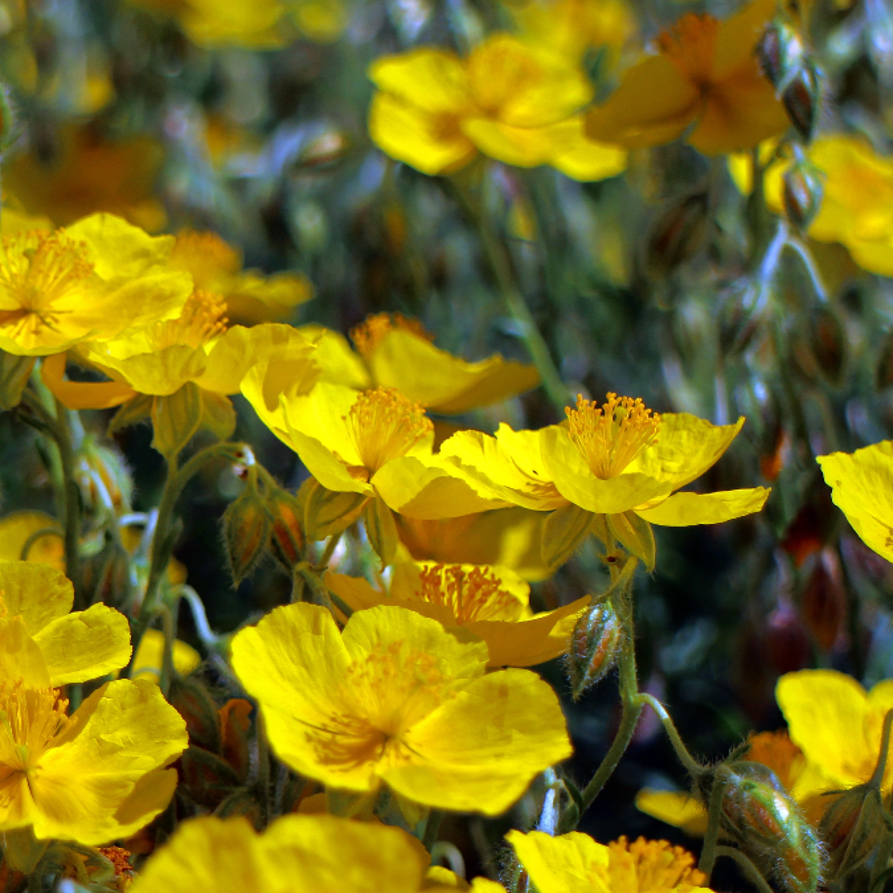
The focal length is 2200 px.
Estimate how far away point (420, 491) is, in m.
0.166
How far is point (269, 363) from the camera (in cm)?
17.1
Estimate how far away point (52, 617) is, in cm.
16.5
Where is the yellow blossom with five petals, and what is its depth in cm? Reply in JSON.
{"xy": [398, 705], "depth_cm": 15.4}
